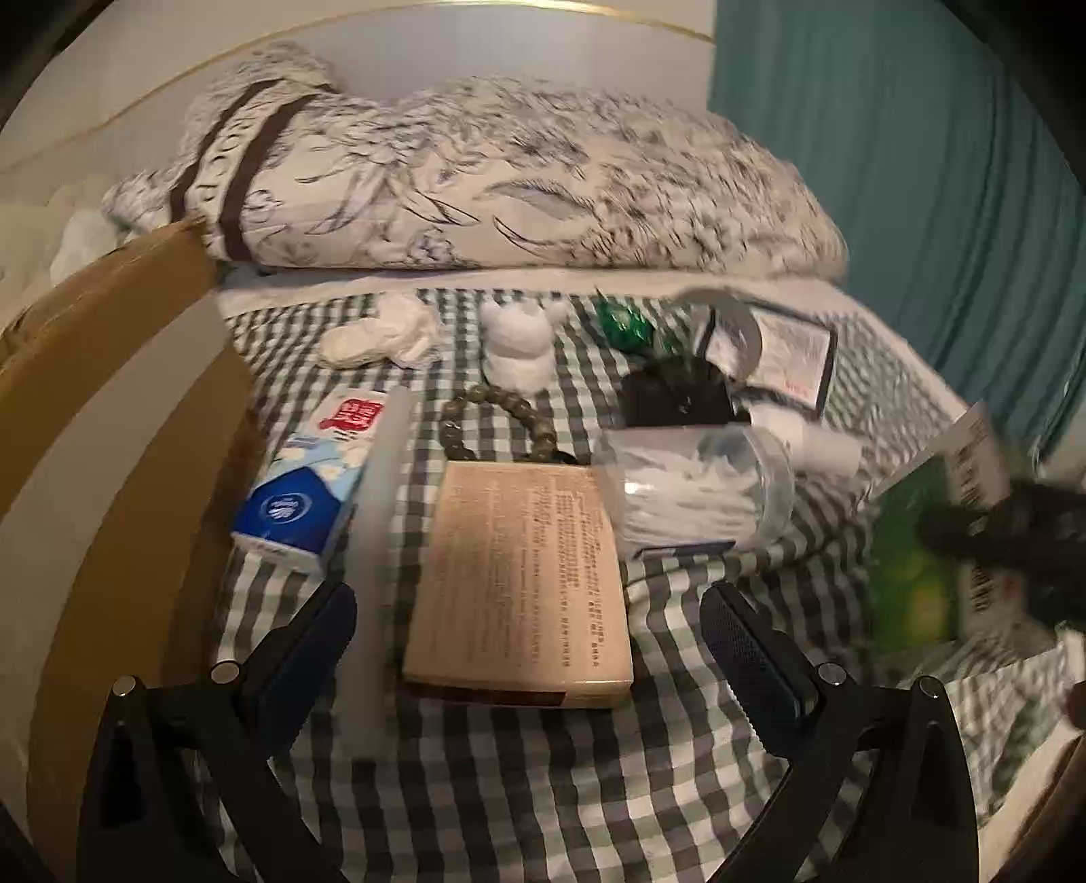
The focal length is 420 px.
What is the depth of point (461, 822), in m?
0.107
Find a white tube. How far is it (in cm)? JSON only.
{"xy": [379, 543], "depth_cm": 18.7}
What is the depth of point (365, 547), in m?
0.182
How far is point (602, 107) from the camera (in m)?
0.513
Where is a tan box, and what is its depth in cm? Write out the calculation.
Pixel: (522, 577)
Opposite edges: (422, 564), (623, 594)
Span in pixels = √((623 − 422)² + (594 − 564)²) = 203 px
Physical span ≈ 7.3 cm
Depth = focal length × physical span ÷ span in pixels = 420 × 7.3 ÷ 203 = 15.1 cm
